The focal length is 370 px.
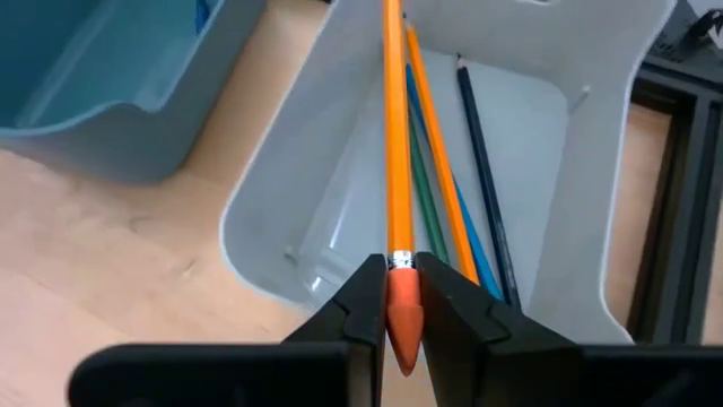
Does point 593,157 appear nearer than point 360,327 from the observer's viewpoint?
No

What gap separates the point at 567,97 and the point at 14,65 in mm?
346

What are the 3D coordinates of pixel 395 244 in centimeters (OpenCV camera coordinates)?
(0.9, 1.1, 9.9)

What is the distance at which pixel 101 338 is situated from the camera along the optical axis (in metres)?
0.192

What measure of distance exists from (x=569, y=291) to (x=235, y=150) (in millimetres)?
198

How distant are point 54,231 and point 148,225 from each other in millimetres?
57

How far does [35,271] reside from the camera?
0.677ft

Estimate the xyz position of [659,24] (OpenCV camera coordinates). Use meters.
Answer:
(0.130, -0.079, 0.159)

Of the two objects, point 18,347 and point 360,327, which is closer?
point 360,327

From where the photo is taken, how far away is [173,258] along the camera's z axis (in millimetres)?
207

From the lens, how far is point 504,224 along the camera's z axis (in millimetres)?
206

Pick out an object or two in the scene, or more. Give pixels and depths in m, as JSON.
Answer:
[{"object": "orange pencil", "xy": [394, 158], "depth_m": 0.109}]

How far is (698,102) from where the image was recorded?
0.214 metres

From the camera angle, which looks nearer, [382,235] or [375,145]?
[382,235]

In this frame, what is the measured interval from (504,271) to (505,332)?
14.0 cm

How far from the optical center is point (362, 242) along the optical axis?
205 millimetres

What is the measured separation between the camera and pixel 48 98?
0.793ft

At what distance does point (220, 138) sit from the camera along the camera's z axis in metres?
0.234
